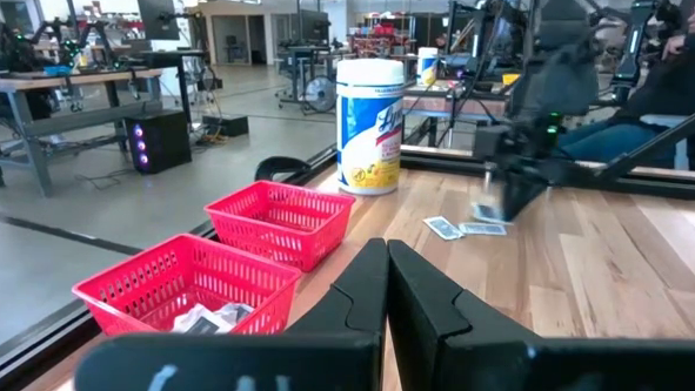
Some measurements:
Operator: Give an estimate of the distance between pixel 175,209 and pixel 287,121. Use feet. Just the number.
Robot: 8.4
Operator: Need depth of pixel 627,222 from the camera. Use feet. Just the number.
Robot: 1.8
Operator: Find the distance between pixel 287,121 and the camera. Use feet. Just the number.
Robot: 16.2
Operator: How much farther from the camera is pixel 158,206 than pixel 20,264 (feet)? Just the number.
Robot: 2.1
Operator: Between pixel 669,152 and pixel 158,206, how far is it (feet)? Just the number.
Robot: 9.2
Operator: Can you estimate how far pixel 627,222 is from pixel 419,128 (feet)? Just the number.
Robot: 5.5
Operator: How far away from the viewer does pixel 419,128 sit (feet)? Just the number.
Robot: 7.0
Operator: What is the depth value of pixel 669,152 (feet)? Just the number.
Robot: 2.3
